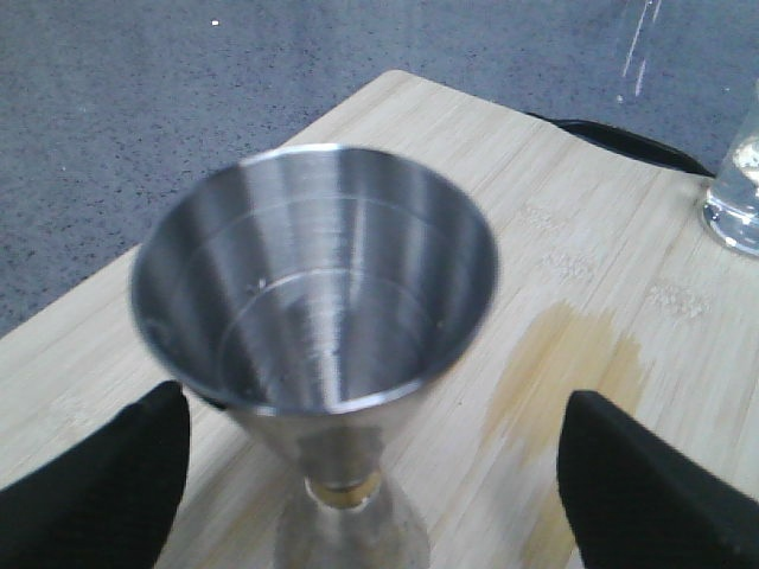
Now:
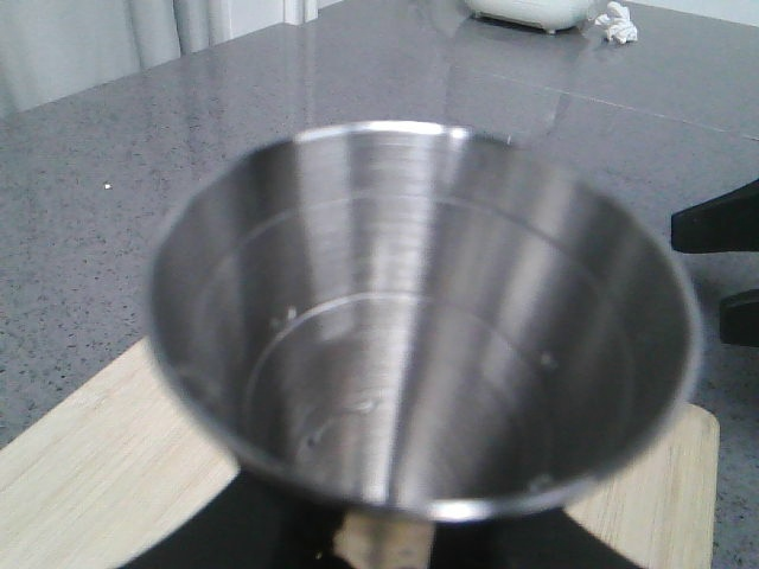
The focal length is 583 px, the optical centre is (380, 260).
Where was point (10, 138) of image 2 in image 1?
out of view
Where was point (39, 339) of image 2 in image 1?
[154, 163]
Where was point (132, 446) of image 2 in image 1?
hidden
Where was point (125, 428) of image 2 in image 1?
hidden
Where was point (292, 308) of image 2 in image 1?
moved
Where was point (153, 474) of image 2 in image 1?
hidden
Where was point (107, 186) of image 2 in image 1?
[214, 23]
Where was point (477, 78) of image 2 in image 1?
out of view
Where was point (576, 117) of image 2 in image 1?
out of view
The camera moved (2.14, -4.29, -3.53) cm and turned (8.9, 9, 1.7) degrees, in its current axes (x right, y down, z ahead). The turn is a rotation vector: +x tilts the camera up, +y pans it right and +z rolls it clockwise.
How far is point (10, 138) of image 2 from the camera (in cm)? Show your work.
In image 1: out of view, so can't triangulate
Depth by eye ≈ 49.8 cm
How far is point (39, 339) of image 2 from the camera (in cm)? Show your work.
In image 1: (154, 163)
Lens distortion: small
Without the rotation = (154, 163) rotated by (-8.9, -9, -1.7) degrees = (43, 259)
Disparity in y = 259 - 339 = -80 px
Pixels from centre = 259 - 260 = -1 px
Depth = (focal length × move down - pixels from centre × move ahead) / disparity = (583 × (-4.29) - (-1) × (-3.53)) / (-80) = (-2501.07 - 3.53) / (-80) = -2504.6 / (-80) = 31.3 cm
